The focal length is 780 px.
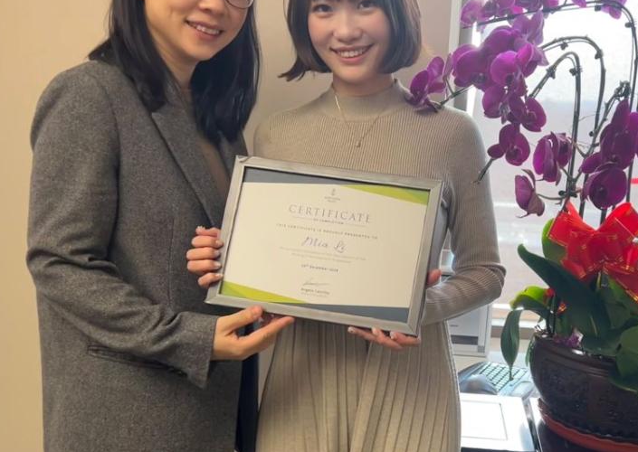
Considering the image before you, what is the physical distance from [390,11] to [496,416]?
2.58 ft

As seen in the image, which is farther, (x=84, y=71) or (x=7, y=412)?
(x=7, y=412)

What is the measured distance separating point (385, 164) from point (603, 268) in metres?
0.36

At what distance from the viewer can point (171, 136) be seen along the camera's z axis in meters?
1.16

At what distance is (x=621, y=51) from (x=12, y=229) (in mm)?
1387

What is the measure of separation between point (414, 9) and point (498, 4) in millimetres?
131

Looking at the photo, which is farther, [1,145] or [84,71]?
[1,145]

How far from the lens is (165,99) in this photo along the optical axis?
1188mm

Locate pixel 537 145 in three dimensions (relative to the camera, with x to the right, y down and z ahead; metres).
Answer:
(0.32, -0.12, 1.11)

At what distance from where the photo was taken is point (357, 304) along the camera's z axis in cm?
105

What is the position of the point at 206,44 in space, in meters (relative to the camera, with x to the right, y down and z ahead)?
(-0.17, -0.27, 1.20)

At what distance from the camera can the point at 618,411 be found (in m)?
1.20

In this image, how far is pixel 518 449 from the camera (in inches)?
51.6

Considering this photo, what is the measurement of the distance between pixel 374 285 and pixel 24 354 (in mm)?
1027

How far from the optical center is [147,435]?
44.8 inches

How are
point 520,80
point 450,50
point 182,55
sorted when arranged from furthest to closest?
point 450,50, point 182,55, point 520,80

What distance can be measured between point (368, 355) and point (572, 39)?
1.87 feet

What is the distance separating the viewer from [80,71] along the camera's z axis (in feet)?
3.78

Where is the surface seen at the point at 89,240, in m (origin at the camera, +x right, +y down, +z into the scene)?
(-0.31, 0.02, 1.10)

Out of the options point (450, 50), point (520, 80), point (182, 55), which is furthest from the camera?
point (450, 50)

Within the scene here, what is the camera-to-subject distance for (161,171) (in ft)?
3.76

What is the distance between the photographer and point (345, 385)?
1.16 metres
